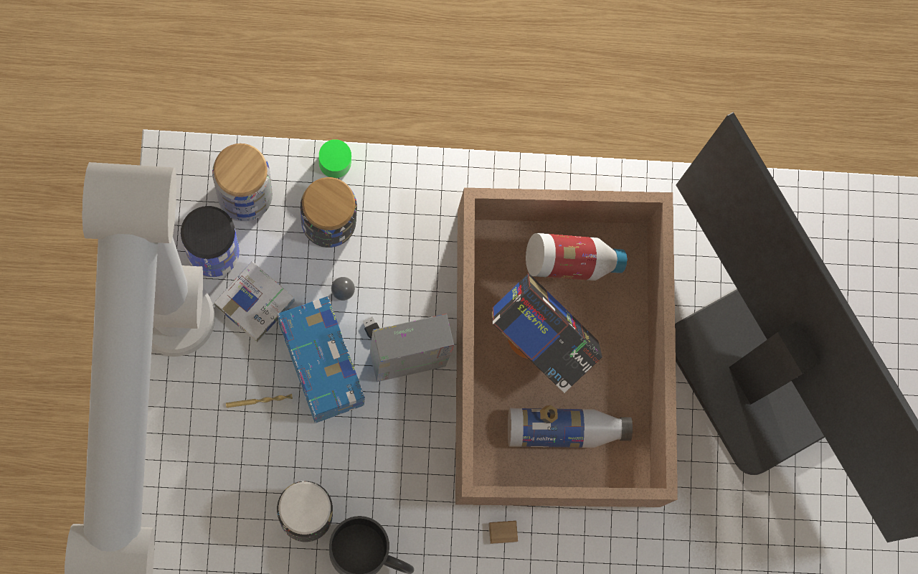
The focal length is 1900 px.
distance camera to the mug at (362, 548): 2.37 m.
depth at the cylinder at (335, 158): 2.43 m.
the jar at (242, 181) camera depth: 2.31 m.
the surface at (265, 479) distance to camera: 2.38 m.
the surface at (731, 454) vs the surface at (851, 315) nearer: The surface at (851, 315).
